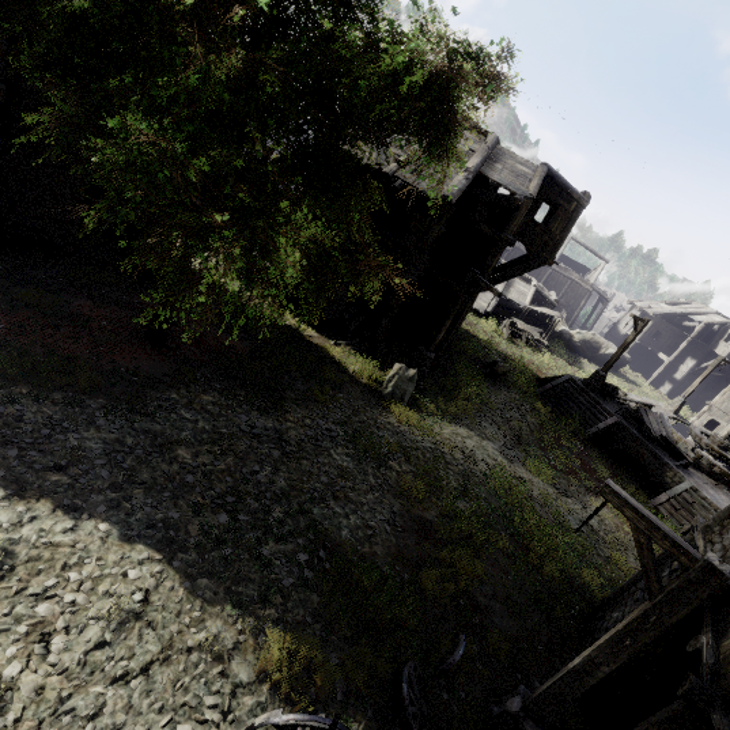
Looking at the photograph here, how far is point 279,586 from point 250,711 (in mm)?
1841

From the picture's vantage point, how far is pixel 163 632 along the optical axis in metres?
5.73

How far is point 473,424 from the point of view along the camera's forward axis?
17286 mm

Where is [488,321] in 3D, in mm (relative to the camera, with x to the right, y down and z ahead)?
(9254, -3221, 32115)

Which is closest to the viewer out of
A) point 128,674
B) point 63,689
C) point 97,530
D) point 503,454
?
point 63,689

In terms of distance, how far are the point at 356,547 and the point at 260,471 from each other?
8.41 feet

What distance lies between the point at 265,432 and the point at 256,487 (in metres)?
1.94

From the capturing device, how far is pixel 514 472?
49.6 feet

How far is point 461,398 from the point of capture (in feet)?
61.6

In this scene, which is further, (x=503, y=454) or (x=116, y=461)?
(x=503, y=454)

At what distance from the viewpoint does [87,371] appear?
930cm

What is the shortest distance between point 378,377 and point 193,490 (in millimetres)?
8986

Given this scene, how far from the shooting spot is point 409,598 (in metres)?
7.69

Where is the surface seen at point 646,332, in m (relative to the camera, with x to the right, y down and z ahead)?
(28.58, -3.29, 43.18)

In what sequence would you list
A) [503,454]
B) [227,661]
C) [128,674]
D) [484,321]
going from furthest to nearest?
[484,321] > [503,454] > [227,661] > [128,674]

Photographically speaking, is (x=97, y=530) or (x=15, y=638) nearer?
(x=15, y=638)

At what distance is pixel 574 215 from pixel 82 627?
20476mm

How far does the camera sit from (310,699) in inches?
229

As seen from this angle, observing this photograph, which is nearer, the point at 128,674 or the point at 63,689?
the point at 63,689

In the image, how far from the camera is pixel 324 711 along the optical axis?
577 centimetres

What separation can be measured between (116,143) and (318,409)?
28.5ft

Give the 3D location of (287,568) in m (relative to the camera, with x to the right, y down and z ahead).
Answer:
(-1.31, 3.48, 7.42)

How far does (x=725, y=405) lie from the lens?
32560mm
